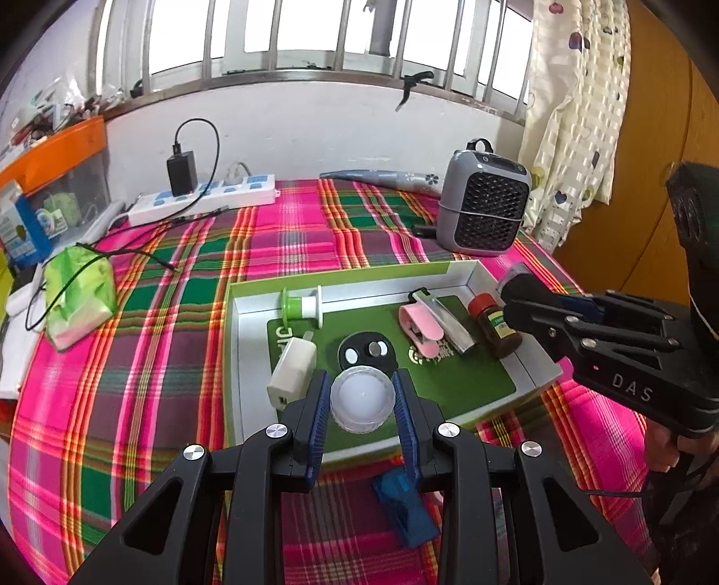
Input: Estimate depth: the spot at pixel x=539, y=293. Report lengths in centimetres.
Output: 14.1
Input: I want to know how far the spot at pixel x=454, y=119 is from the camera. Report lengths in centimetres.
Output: 55.3
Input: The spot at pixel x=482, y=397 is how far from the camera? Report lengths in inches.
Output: 7.5
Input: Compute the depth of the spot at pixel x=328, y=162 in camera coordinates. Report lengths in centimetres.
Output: 56.1
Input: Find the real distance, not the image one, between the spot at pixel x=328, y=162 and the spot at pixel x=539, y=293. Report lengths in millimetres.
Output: 552
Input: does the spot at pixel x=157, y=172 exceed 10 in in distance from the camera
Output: yes
